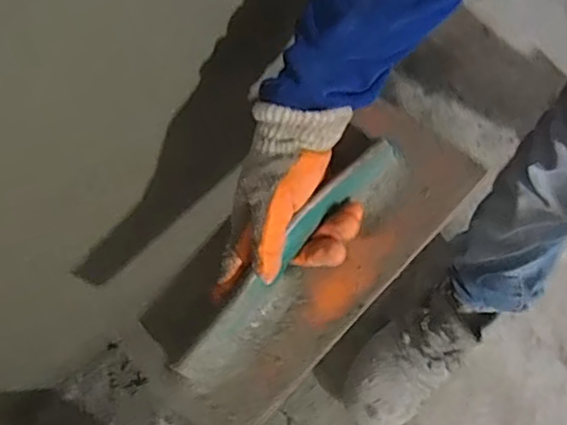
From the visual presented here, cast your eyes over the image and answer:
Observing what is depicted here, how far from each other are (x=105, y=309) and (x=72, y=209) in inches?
8.56

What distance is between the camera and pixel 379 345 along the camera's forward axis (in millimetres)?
784

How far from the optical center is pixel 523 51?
3.409 ft

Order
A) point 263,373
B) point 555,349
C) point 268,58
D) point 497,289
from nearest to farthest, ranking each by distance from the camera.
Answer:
point 263,373
point 268,58
point 497,289
point 555,349

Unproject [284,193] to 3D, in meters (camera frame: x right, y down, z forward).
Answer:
(0.001, -0.013, 0.450)

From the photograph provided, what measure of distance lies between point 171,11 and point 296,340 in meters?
0.29

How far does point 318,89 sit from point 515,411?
599 millimetres

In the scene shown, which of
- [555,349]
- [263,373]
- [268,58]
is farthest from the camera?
[555,349]

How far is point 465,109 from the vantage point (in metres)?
1.02

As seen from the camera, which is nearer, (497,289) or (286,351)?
(286,351)

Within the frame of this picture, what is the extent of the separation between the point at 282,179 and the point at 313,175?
3.4cm

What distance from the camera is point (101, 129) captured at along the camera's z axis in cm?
55.0

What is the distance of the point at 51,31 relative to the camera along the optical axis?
0.47 metres

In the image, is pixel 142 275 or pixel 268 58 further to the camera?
pixel 142 275

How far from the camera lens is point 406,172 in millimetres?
529

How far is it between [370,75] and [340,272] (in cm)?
16.5

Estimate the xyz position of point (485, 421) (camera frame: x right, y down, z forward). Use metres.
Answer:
(0.284, 0.294, 0.809)

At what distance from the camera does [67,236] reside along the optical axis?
1.967 feet

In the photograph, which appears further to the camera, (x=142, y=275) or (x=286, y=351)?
(x=142, y=275)

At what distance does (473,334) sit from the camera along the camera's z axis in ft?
2.34

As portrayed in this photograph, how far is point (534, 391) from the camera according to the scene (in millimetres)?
822

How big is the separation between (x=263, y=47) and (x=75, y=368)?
1.672 ft

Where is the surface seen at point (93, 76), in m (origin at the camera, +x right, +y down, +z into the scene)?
(-0.158, -0.111, 0.515)
